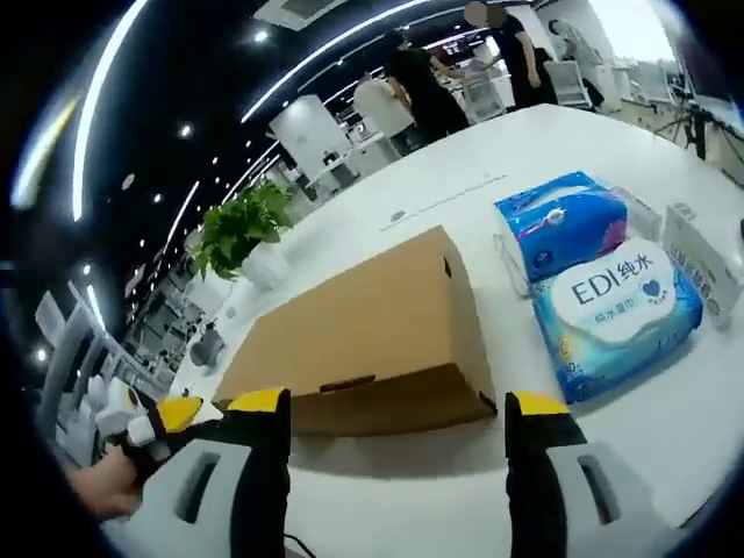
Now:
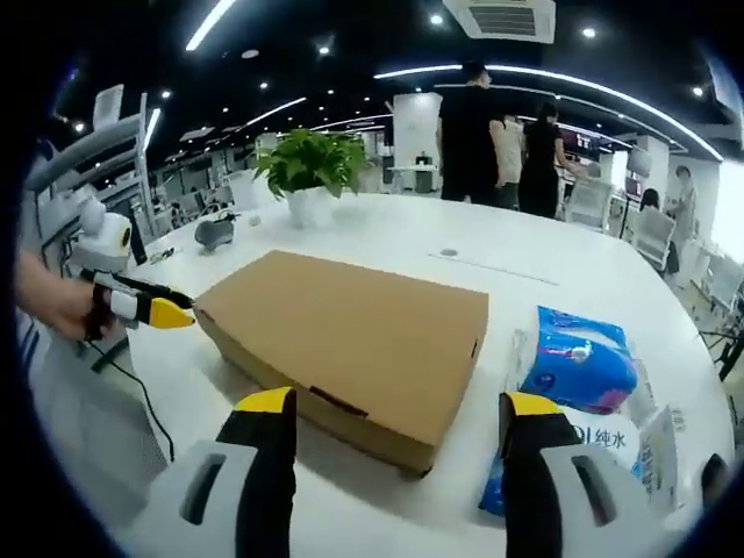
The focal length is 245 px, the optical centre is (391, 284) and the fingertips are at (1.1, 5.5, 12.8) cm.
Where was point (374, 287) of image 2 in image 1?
[350, 284]
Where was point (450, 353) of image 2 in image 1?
[429, 284]
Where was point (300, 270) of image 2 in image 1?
[285, 316]
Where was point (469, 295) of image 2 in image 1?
[425, 236]
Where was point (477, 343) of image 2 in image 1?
[448, 262]
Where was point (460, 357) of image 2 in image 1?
[438, 280]
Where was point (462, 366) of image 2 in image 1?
[444, 286]
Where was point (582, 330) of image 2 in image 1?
[546, 195]
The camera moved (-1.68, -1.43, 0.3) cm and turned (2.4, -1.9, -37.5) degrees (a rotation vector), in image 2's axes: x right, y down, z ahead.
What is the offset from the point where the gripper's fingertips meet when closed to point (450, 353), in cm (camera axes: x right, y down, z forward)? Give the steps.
In image 1: (429, 284)
Lens distortion: too large to triangulate
Estimated depth ~ 15.6 cm
Right of the camera ~ 4.0 cm
Down from the camera ~ 4.7 cm
Offset = (right, down, depth) - fingertips = (4.0, 4.7, 15.6) - (1.1, 5.5, 12.8) = (2.9, -0.8, 2.8) cm
If I closed now, would that point be between the fingertips? no
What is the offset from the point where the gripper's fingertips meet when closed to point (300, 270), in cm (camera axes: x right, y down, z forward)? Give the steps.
In image 1: (285, 316)
Lens distortion: too large to triangulate
Estimated depth ~ 27.0 cm
Right of the camera ~ -10.5 cm
Down from the camera ~ -1.6 cm
Offset = (right, down, depth) - fingertips = (-10.5, -1.6, 27.0) - (1.1, 5.5, 12.8) = (-11.6, -7.1, 14.2) cm
If I closed now, would that point be between the fingertips? no
